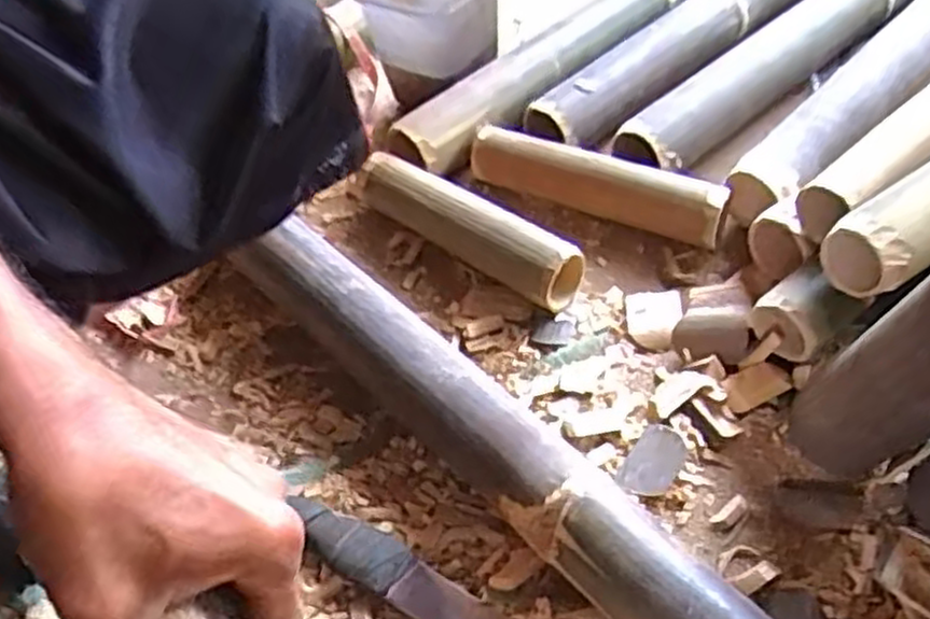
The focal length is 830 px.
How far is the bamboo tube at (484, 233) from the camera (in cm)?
71.4
